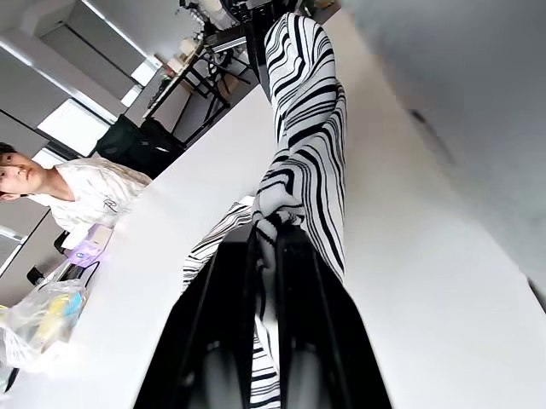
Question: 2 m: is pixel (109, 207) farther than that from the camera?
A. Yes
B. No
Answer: B. No

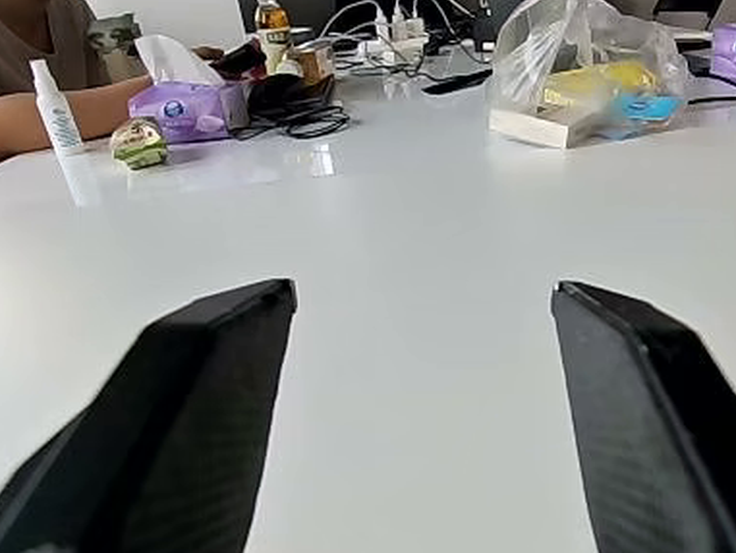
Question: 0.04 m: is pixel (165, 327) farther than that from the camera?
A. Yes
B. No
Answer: A. Yes

